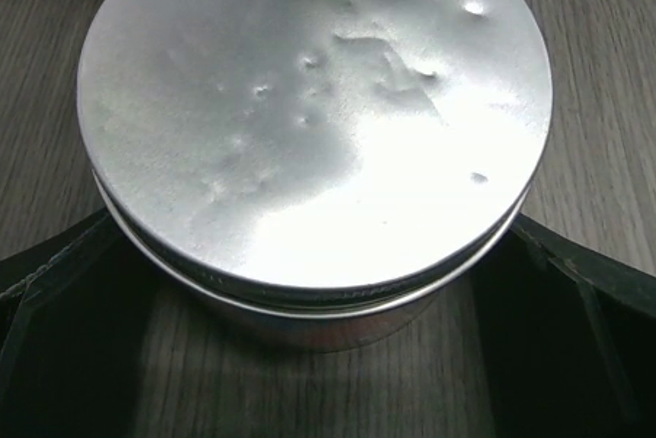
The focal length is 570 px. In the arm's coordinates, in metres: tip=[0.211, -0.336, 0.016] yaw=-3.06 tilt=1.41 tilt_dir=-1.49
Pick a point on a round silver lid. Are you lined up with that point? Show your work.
Round silver lid: pixel (316, 96)
Where the gripper would land, going straight down: (315, 206)
Error right in the picture: about 0.003 m
Error up in the picture: about -0.006 m (as if seen from straight overhead; perspective puts the point's pixel above the landing spot)
Picture right, in the arm's axes = (cos(yaw), sin(yaw)) = (cos(-3.06), sin(-3.06)) = (-0.997, -0.082)
Picture up, in the arm's axes = (-sin(yaw), cos(yaw)) = (0.082, -0.997)
Move = error right * picture right + error up * picture up = 0.003 * (-0.997, -0.082) + (-0.006) * (0.082, -0.997) = (-0.003, 0.006) m
New position = tip + move = (0.211, -0.336) + (-0.003, 0.006) = (0.208, -0.330) m
Distance to move = sqrt((-0.003)^2 + 0.006^2) = 0.007 m
Lined up (within 0.02 m)? 0.007 < 0.02, so yes
